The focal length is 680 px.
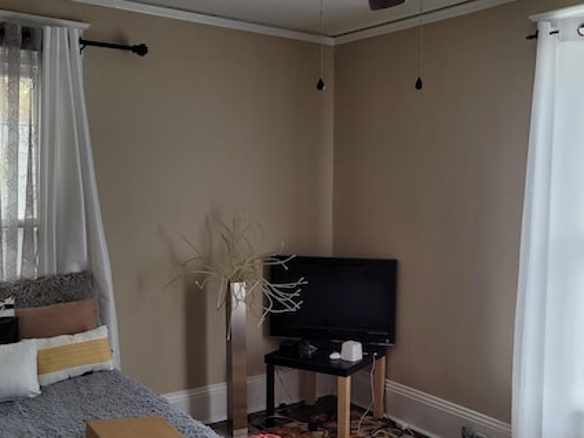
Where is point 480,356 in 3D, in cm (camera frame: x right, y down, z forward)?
(101, 74, 359)

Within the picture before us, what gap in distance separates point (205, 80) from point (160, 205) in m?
0.79

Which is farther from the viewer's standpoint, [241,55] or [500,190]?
[241,55]

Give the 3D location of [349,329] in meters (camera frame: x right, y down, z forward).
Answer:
(0.35, 0.67, 4.08)

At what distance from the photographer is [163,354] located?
3905 millimetres

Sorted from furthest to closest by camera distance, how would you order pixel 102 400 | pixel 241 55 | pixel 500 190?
1. pixel 241 55
2. pixel 500 190
3. pixel 102 400

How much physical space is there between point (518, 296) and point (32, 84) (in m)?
2.59

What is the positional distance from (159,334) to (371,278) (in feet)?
4.24

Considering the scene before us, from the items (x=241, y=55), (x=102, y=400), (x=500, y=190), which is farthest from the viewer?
(x=241, y=55)

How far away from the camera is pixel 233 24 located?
4.09 metres

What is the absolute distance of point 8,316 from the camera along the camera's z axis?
3.11 meters

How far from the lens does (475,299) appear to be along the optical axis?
361 centimetres

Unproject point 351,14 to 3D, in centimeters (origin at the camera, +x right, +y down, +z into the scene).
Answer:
(35, -118, 396)

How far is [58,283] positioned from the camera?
3392 mm

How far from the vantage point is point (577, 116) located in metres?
3.04

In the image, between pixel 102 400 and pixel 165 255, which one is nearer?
pixel 102 400

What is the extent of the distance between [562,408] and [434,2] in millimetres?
2163

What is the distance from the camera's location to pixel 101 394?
2823mm

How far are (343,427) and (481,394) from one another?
0.77m

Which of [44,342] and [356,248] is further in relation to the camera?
[356,248]

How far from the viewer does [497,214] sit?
3475 mm

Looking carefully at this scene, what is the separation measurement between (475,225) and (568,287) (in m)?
0.66

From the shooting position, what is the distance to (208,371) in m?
4.08
